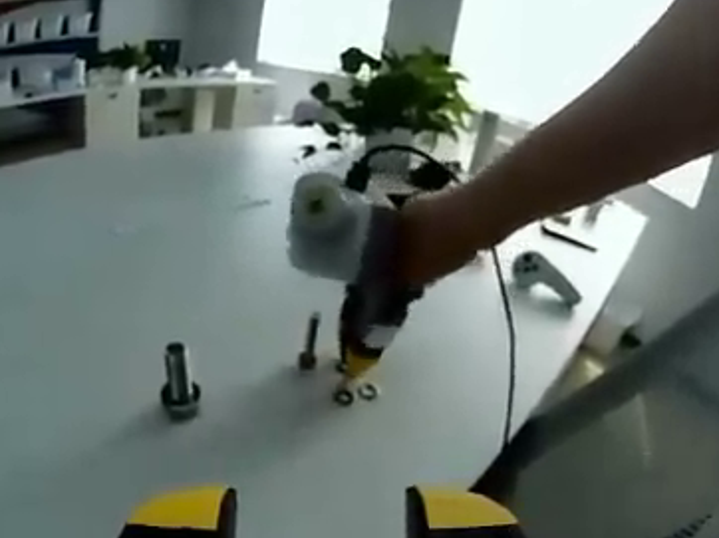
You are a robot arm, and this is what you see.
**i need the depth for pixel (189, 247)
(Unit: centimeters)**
I'd estimate 56.5 centimeters.

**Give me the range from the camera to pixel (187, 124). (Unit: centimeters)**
It's about 364.5 centimeters away.

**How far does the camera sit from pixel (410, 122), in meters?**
It's 0.975 meters away.

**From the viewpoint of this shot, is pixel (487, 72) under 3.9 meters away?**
Yes

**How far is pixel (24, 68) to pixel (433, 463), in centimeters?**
Straight line: 541.6 centimeters.

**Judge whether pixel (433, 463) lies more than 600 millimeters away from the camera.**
No

